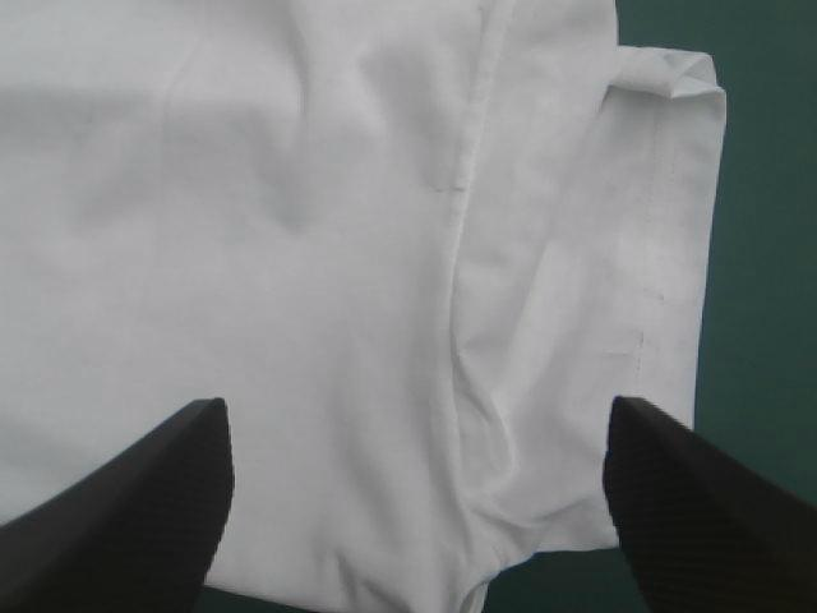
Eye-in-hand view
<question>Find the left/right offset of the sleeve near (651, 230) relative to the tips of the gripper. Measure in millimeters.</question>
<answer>83 millimeters right</answer>
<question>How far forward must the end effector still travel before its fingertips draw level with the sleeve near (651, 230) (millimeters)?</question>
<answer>around 108 millimeters</answer>
